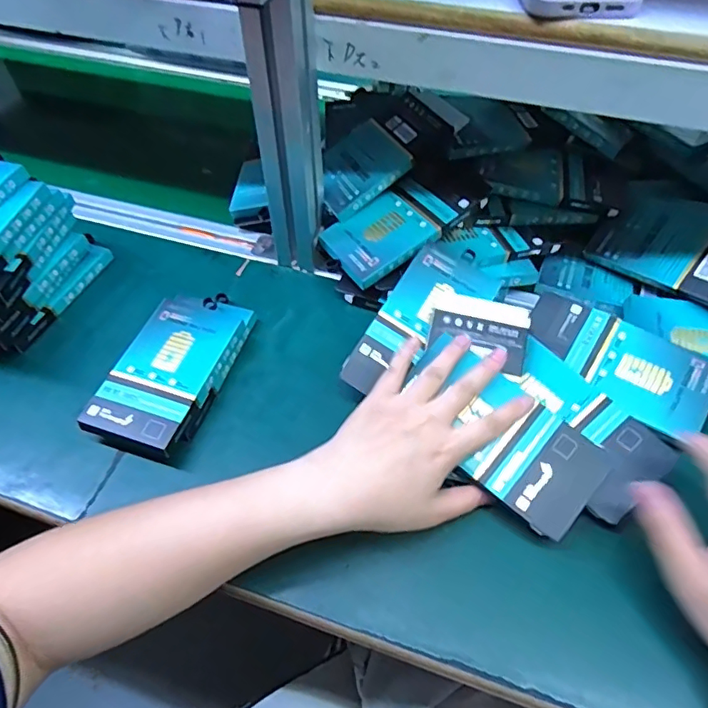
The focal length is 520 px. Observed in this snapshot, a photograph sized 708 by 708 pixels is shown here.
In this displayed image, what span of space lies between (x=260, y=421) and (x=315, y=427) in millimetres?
46

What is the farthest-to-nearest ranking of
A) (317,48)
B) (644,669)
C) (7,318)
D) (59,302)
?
(59,302) > (7,318) > (317,48) > (644,669)

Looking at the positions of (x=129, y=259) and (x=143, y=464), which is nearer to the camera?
(x=143, y=464)

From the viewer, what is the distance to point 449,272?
46.2 cm

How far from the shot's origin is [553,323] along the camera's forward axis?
454 mm

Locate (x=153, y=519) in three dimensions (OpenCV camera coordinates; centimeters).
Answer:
(-12.2, 10.1, 31.6)

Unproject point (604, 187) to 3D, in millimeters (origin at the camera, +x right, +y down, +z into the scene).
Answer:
(246, -163, 516)

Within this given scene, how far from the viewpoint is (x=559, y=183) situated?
1.663ft

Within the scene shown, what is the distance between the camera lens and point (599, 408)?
0.41m

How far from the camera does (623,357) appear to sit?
0.43 meters

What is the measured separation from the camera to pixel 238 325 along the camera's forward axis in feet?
1.49

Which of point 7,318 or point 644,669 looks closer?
point 644,669

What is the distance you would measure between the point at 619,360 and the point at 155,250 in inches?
17.96

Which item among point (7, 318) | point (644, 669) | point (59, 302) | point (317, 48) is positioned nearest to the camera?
point (644, 669)

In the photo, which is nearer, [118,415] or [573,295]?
[118,415]

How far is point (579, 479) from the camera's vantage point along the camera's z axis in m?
0.37

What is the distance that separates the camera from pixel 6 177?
0.45 m

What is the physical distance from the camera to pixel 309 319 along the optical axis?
0.49 m

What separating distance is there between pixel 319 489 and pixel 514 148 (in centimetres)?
39.7

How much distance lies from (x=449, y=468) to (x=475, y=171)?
0.30 metres

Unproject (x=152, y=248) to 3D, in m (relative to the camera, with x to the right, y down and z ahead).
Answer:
(-0.212, -0.110, 0.548)

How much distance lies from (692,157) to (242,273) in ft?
1.52

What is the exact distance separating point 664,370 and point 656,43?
0.23m
